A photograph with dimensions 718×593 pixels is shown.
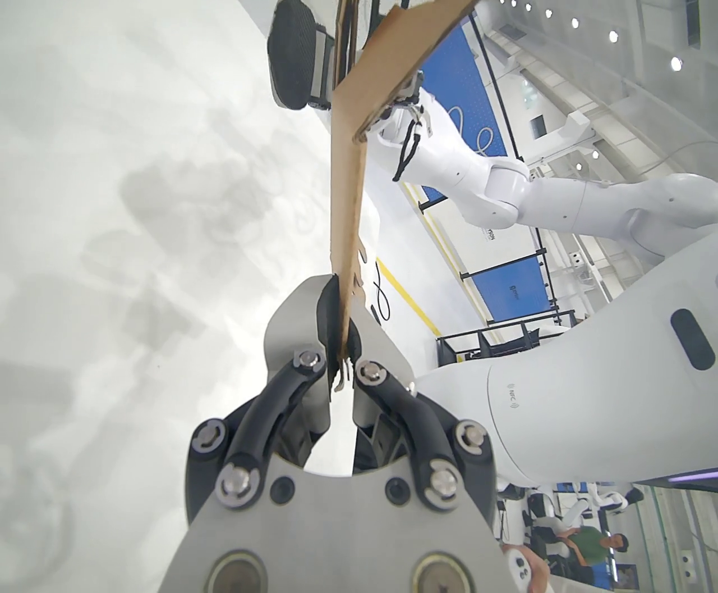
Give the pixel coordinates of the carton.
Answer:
(347, 214)

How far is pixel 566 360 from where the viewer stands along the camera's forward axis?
378 millimetres

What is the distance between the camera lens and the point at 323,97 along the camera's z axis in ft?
0.69

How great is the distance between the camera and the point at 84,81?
21.2 cm

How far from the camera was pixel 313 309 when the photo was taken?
4.45 inches

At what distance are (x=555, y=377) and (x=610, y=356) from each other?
0.08 metres

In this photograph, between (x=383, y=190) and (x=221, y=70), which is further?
(x=383, y=190)

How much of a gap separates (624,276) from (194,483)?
19.939 ft

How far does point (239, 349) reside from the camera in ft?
0.92

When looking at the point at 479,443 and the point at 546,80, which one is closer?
the point at 479,443

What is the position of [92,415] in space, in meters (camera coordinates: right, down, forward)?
(-0.171, 0.078, 0.171)

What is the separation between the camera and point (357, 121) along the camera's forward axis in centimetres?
7.0

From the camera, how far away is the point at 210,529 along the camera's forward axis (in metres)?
0.05

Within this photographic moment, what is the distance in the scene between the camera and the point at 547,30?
4118mm

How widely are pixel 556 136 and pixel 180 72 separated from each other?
5.97 m

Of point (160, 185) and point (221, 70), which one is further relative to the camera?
point (221, 70)

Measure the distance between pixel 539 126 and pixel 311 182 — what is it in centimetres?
611.1

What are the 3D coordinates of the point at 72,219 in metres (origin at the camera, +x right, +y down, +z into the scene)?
(-0.205, -0.062, 0.189)
